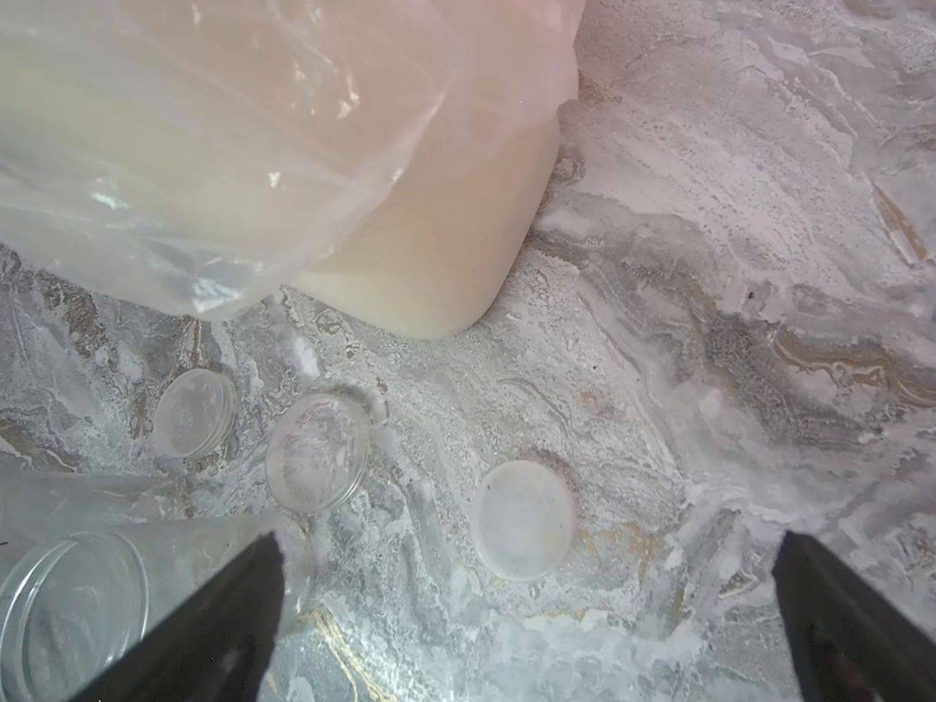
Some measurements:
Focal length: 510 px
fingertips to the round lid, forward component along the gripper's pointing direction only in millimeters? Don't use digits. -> One hundred twenty-nine millimetres.
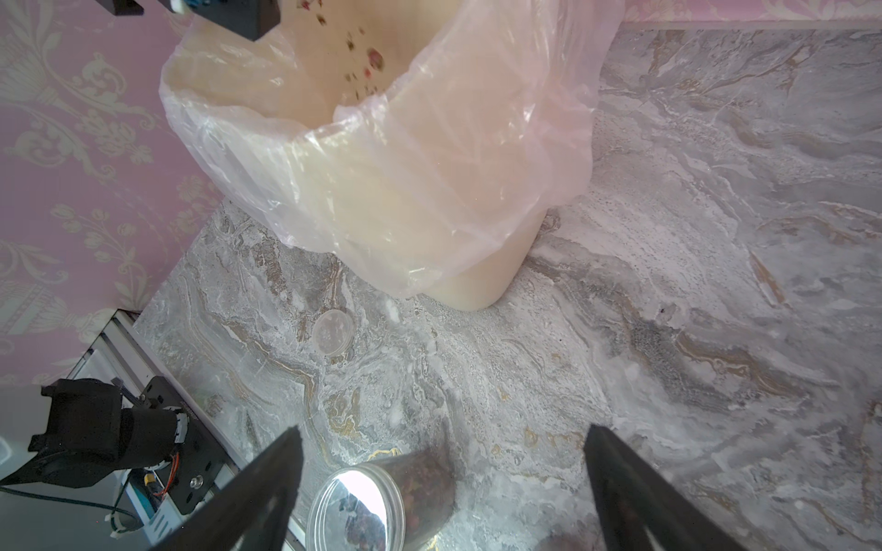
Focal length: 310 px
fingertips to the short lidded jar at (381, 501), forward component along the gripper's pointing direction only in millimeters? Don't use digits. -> Fifty-one millimetres.
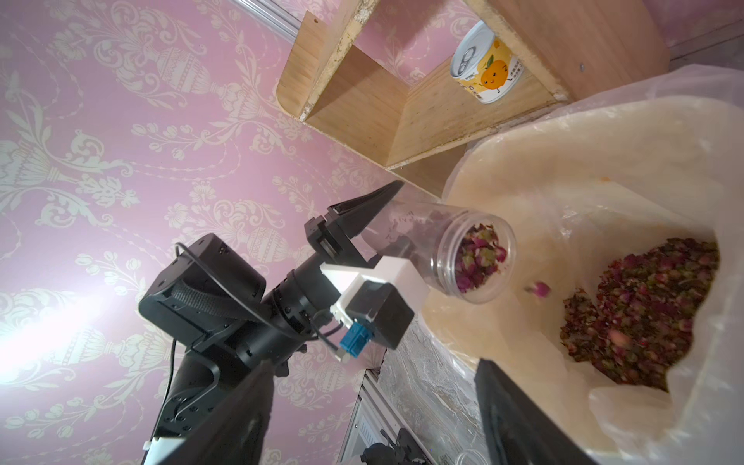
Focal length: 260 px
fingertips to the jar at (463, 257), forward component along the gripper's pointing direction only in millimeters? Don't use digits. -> Sixty-nine millimetres.
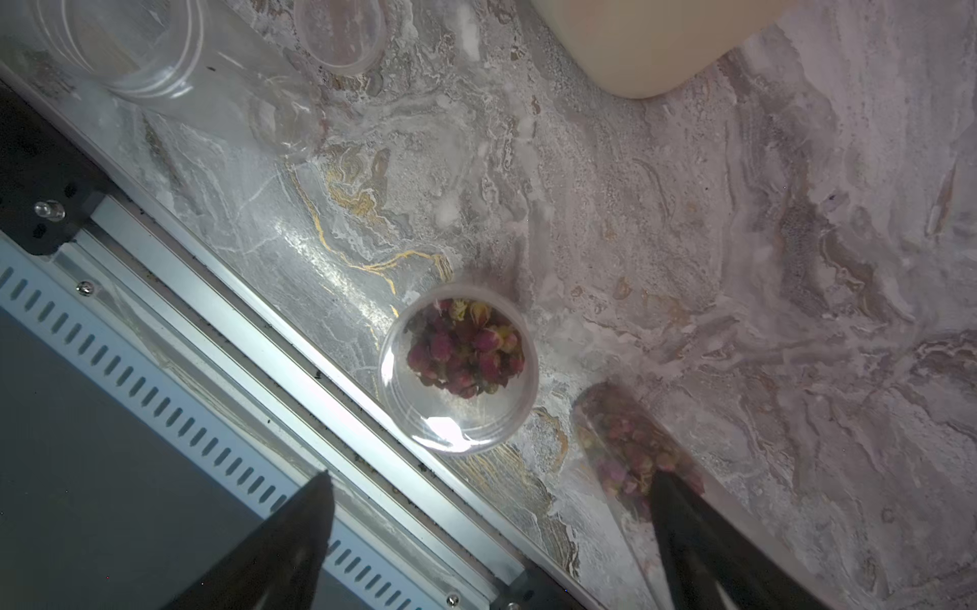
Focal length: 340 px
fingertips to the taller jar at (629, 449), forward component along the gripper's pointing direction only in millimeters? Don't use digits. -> Seventy-eight millimetres.
